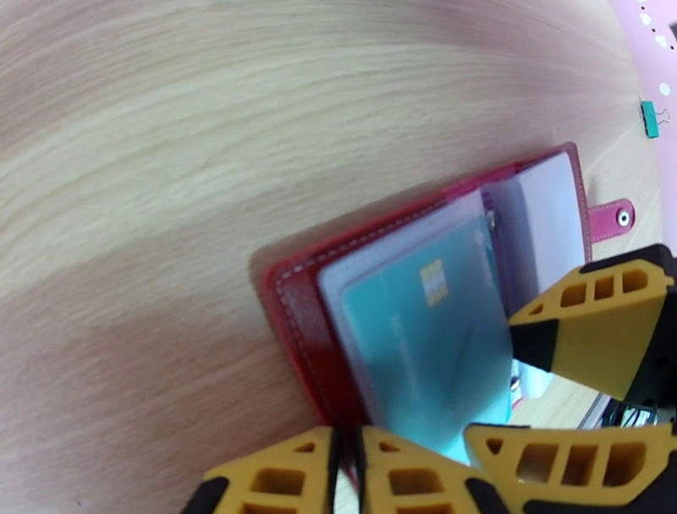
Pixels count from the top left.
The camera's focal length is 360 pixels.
**If the wallet at (x=388, y=313) marks the destination, how far should the teal credit card at (x=426, y=316) travel left/right, up/down and forward/back as the camera sees it? Give it in metres. Count left and up and forward as positive. Return JSON.**
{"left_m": 0.011, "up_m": 0.002, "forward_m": -0.006}

**Quick one: in the image, is the red cover at (x=290, y=292) right of the teal credit card or left of it? Return JSON.**
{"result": "left"}

**Given that the wallet won't move, must the shiny metal snap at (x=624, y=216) go left or right to reach it? Return JSON.**
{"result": "left"}

**From the camera's point of view, does the shiny metal snap need to move closer or farther to get to the teal credit card? Return JSON.**
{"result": "closer"}

**To be at the shiny metal snap, must the red cover at (x=290, y=292) go farther from the camera or closer to it? Return JSON.**
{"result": "farther"}

